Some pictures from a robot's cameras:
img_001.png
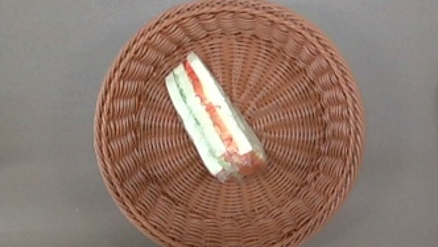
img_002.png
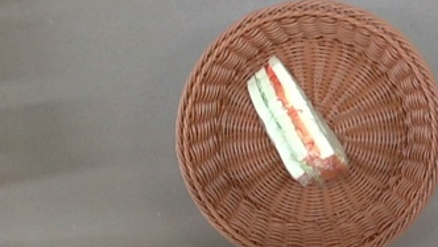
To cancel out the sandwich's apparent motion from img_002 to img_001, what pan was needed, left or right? left
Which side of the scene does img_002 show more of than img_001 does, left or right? left
